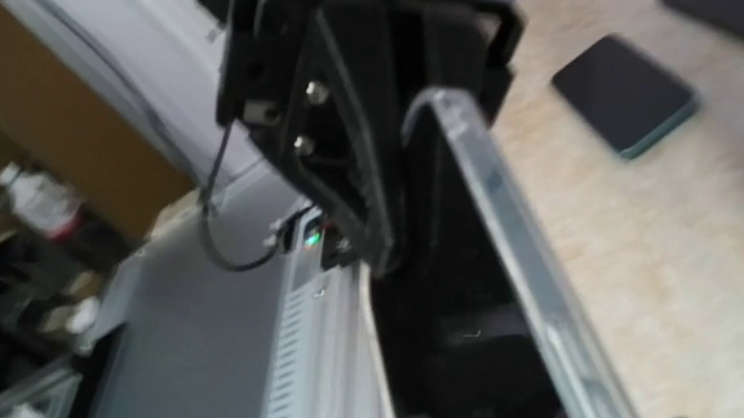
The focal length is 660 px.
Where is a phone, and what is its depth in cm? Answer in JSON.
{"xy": [628, 98], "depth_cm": 47.0}
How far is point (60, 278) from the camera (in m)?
2.956
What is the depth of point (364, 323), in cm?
49.9
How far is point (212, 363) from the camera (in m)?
0.595
